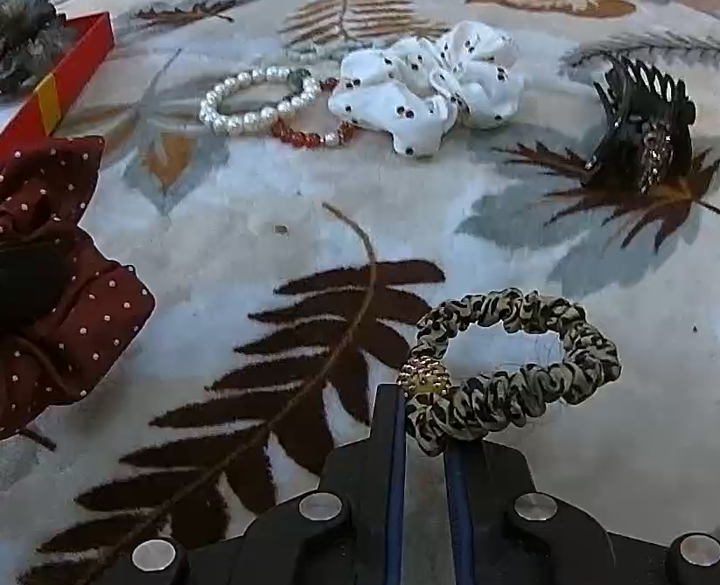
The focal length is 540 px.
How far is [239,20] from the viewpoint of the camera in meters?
0.370

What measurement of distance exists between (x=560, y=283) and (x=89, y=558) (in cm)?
17.6

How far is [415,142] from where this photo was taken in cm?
23.2

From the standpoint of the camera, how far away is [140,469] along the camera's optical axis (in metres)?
0.140

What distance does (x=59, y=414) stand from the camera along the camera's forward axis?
0.151 m

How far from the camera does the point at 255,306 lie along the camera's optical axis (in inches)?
7.18

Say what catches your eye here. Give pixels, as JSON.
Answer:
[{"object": "leopard scrunchie", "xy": [513, 358]}]

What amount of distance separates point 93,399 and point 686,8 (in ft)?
1.880

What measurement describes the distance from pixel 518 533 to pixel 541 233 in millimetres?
154

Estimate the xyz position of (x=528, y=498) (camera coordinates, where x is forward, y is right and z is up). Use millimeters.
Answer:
(73, 24, -31)

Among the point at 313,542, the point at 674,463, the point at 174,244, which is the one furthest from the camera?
the point at 174,244

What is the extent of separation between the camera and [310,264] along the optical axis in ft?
0.643

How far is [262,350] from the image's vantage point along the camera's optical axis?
0.169 meters

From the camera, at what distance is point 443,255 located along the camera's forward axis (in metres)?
0.195

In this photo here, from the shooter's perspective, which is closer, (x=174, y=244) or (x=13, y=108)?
(x=174, y=244)

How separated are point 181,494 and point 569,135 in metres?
0.238

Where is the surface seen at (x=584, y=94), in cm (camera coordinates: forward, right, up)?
(27.9, 13.0, 11.5)

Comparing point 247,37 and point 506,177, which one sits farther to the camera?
point 247,37
